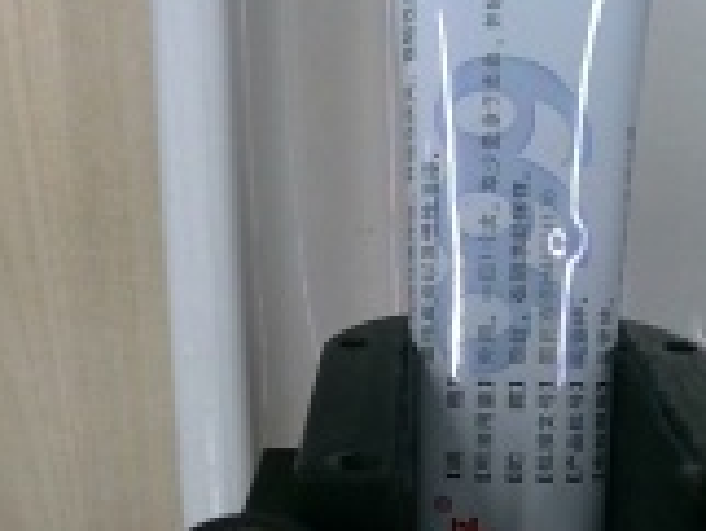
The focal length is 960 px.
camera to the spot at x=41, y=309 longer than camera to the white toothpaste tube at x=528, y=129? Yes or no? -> Yes
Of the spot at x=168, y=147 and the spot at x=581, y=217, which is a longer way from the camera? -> The spot at x=168, y=147
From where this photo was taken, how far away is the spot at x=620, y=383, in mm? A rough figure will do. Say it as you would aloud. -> Ninety-one millimetres
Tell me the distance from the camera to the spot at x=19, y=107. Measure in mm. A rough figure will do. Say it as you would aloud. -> Two hundred twenty-six millimetres
